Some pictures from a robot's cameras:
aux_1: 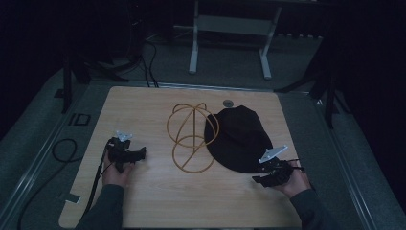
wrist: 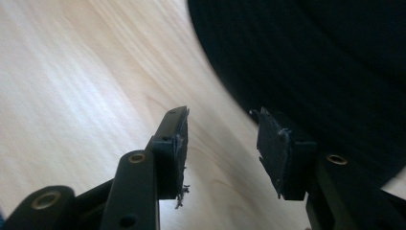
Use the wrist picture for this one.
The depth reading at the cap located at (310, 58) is 0.15 m.
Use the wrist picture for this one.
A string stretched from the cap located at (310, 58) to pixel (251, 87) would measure 0.05 m.
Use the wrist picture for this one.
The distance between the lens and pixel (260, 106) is 0.15 m.
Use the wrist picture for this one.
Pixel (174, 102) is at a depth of 0.16 m.
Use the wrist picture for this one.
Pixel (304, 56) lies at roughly 0.15 m from the camera.
